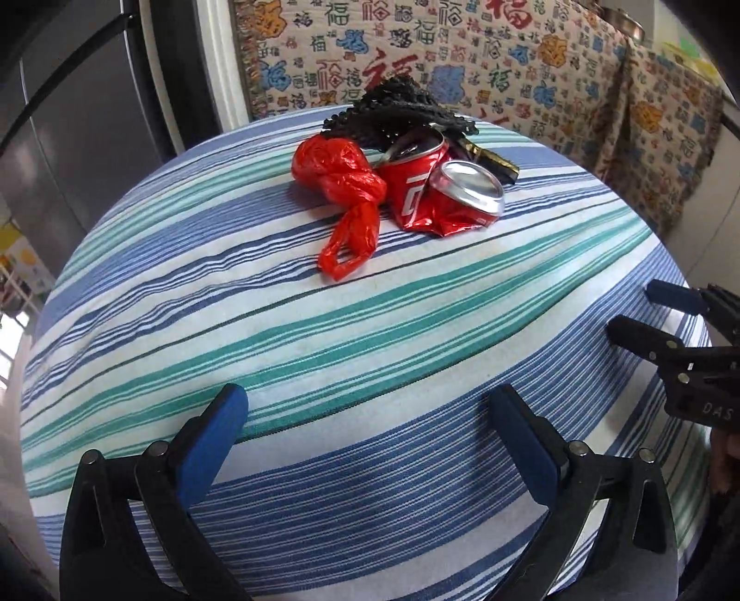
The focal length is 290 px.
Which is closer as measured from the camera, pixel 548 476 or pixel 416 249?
pixel 548 476

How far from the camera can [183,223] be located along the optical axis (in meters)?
0.183

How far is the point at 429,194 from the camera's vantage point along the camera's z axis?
0.535 ft

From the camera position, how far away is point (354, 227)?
14.4 centimetres

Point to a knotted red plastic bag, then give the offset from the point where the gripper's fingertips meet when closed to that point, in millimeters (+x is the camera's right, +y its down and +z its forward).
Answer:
[347,194], offset (-11, -96, 19)

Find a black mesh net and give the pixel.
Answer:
[398,111]

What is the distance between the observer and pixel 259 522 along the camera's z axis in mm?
79

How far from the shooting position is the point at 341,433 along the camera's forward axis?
102mm

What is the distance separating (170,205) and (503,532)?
320mm

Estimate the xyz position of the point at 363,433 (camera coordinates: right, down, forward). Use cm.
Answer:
(-0.1, 4.9, 10.2)

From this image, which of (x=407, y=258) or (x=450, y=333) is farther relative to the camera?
(x=407, y=258)

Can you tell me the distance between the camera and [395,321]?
0.434 feet

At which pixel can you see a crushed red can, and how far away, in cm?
[440,194], 16.2 cm

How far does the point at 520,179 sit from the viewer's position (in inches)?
8.83

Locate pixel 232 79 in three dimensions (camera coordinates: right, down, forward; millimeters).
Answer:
(-256, -428, 367)

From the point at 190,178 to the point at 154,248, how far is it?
11.0cm

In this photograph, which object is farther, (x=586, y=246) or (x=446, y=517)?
(x=586, y=246)

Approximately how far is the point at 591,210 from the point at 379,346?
0.257 meters

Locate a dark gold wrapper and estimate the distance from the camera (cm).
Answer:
[490,160], 19.4 cm

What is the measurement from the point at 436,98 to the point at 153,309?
0.627 meters

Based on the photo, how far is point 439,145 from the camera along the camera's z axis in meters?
0.153

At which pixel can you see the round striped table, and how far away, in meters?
(370, 324), 0.131 meters
